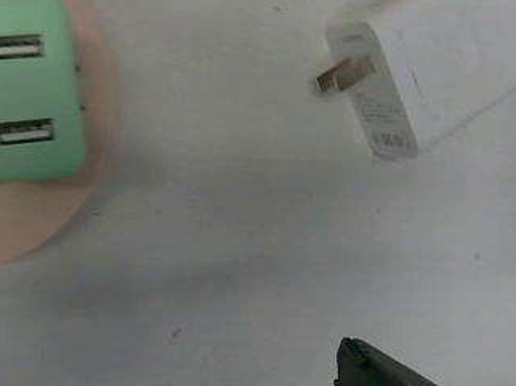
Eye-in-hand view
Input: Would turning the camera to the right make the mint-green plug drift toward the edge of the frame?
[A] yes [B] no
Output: [A]
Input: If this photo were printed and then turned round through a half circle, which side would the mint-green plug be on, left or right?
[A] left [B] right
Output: [B]
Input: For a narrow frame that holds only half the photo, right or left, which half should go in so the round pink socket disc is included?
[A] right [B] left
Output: [B]
